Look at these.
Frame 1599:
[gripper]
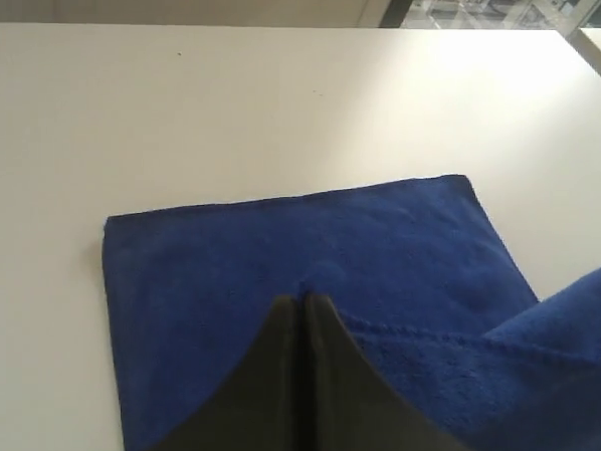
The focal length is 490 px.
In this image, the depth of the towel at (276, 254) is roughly 12.9 inches.
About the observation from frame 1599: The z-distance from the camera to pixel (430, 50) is 21.5 inches.
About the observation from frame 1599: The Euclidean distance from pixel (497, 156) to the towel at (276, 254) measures 10.0 inches.
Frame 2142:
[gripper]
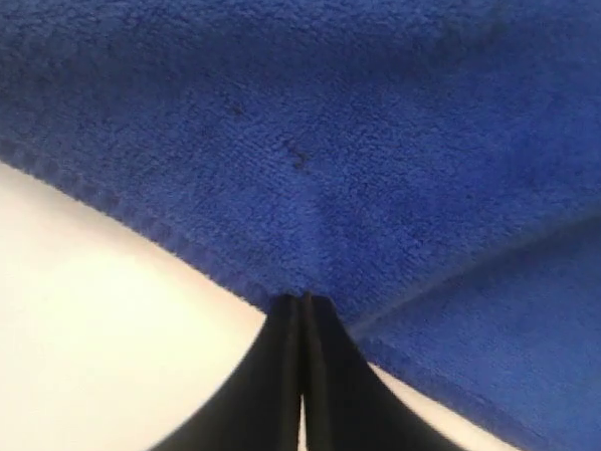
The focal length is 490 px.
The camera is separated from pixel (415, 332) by 5.6 inches.
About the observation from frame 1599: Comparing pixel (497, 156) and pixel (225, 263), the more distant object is pixel (497, 156).
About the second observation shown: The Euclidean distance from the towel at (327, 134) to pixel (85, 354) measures 3.7 inches.
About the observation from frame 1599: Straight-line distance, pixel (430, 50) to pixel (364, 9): 20.5 inches.
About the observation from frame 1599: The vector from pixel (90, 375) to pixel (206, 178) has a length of 5.8 inches.
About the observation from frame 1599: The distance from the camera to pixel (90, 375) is 10.6 inches.
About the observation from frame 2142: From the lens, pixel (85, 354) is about 5.7 inches away.
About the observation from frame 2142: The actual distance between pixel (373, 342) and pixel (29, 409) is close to 4.2 inches.
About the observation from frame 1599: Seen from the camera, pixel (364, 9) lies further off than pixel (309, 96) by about 22.2 inches.
